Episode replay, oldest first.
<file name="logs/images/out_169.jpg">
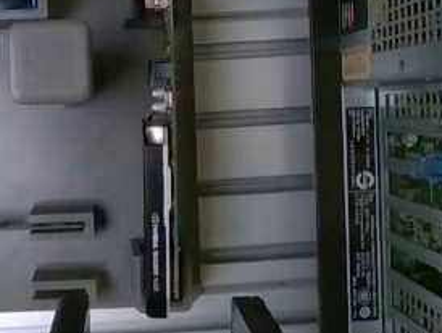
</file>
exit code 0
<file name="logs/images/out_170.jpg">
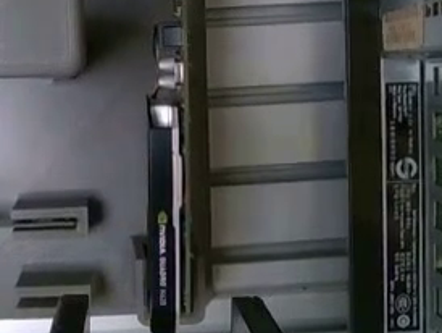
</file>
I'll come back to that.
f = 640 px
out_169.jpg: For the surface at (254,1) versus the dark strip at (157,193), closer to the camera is the dark strip at (157,193).
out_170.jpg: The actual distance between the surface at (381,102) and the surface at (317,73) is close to 3.4 centimetres.
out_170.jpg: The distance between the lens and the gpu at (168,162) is 23.7 centimetres.
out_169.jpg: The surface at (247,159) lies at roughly 37.7 centimetres from the camera.
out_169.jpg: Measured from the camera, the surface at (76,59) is 21.6 centimetres away.
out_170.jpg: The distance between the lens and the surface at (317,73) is 32.3 centimetres.
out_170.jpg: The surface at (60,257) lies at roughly 30.7 centimetres from the camera.
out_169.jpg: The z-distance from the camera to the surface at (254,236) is 38.3 centimetres.
